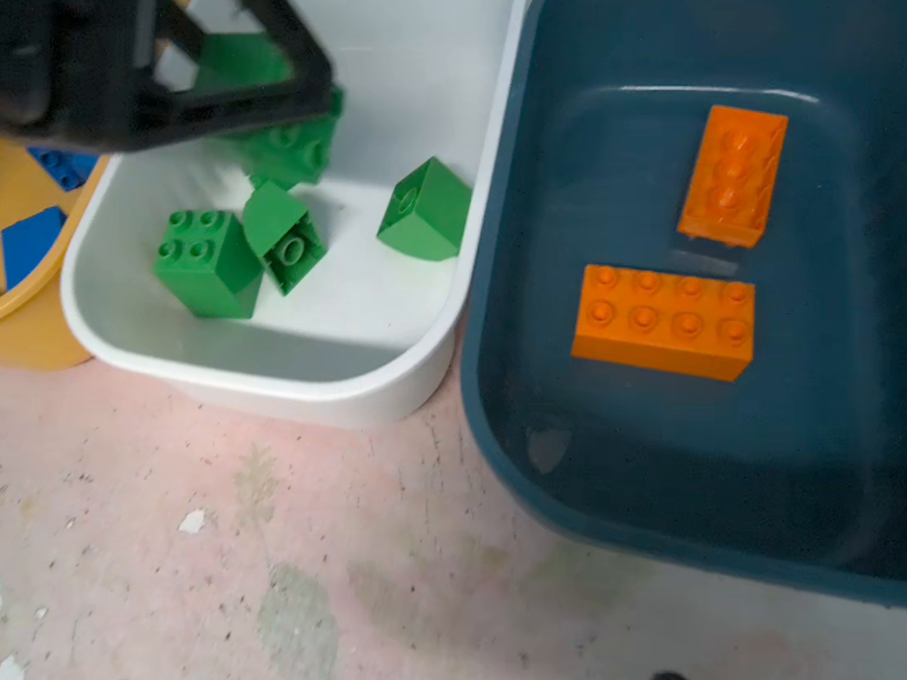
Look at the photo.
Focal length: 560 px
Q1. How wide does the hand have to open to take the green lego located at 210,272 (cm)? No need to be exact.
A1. Around 5 cm.

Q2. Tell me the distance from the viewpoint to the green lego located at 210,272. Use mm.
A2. Around 244 mm.

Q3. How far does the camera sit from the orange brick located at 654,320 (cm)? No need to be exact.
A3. Around 22 cm.

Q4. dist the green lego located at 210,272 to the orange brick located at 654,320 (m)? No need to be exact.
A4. Around 0.18 m.

